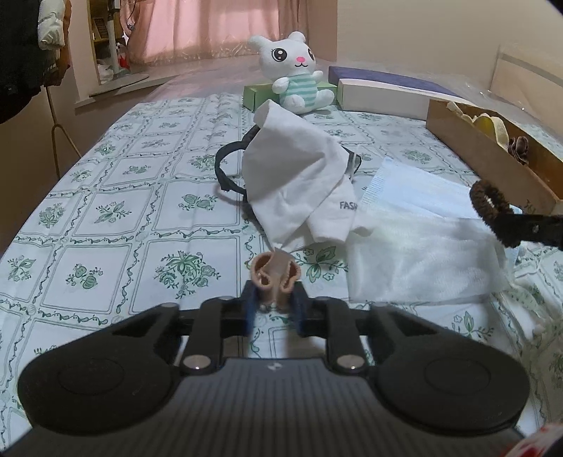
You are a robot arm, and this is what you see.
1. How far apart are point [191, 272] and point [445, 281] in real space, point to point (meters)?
Somewhere around 0.199 metres.
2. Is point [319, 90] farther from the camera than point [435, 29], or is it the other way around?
Farther: point [435, 29]
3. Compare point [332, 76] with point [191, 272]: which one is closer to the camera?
Going with point [191, 272].
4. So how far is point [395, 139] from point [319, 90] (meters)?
Straight line: 0.194 metres.
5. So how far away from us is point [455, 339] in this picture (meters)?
Looks like 0.060 metres.
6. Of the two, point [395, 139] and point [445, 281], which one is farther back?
The more distant is point [395, 139].
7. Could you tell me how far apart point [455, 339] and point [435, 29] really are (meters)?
That's roughly 1.735 metres.
